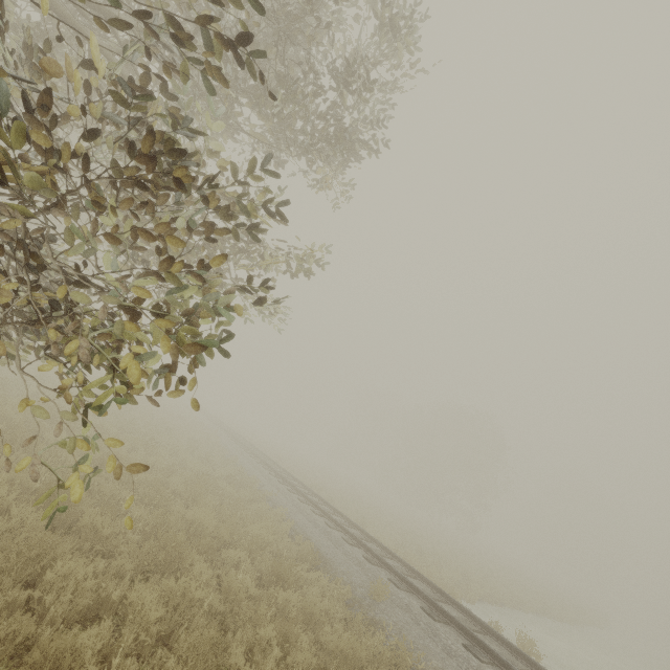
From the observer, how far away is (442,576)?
15047mm

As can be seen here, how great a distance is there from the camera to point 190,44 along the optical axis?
2703 mm

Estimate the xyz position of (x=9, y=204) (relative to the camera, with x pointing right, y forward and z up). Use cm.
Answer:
(-219, 226, 88)

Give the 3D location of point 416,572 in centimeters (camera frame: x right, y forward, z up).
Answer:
(260, 1073, -759)

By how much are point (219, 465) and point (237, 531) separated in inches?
316

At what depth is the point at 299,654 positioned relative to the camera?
4531 mm

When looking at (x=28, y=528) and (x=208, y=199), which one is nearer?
(x=208, y=199)

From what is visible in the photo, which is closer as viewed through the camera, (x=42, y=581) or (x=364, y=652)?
(x=42, y=581)

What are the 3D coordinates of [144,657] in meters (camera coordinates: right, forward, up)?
(-2.27, 4.01, -3.86)

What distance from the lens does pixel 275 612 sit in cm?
632

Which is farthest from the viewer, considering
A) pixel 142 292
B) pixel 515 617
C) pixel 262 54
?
pixel 515 617

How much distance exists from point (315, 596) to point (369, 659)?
1.46 m

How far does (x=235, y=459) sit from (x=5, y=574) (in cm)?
1411

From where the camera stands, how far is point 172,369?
295cm

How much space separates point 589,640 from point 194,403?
30.1 meters

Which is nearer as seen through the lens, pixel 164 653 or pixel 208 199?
pixel 208 199

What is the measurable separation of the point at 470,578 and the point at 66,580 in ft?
59.3

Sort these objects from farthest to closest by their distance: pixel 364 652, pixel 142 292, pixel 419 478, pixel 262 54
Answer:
pixel 419 478 > pixel 364 652 > pixel 262 54 > pixel 142 292

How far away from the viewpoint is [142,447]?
39.1ft

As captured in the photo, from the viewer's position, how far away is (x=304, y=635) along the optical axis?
17.3ft

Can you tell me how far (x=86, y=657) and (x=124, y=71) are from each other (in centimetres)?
856
